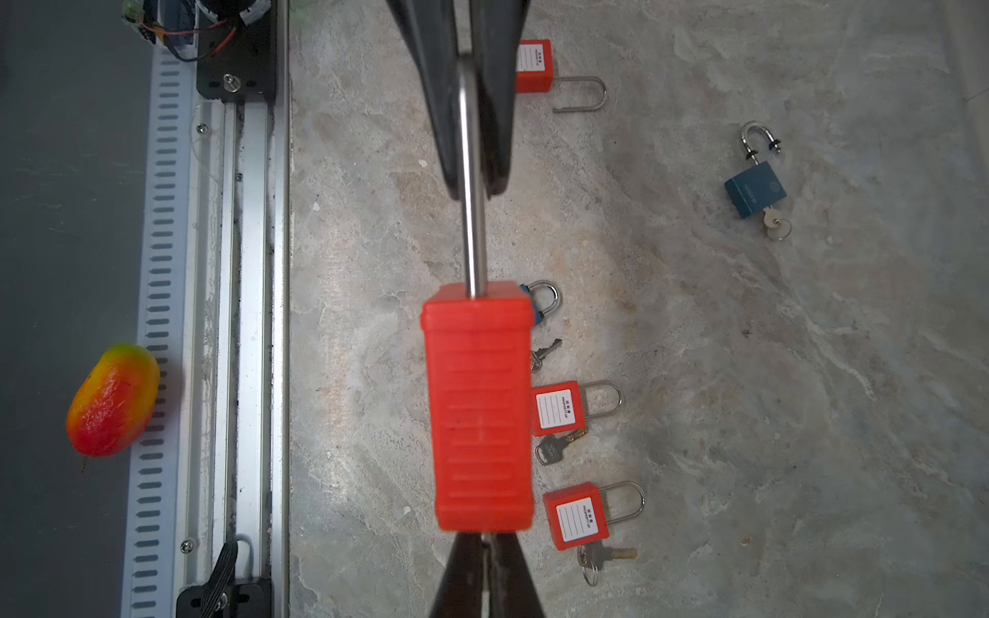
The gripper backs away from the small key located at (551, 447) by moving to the left.
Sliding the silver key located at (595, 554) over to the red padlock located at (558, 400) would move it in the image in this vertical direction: up.
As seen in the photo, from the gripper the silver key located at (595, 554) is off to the right.
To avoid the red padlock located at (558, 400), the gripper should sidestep left.
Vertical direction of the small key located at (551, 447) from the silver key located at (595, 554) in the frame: up
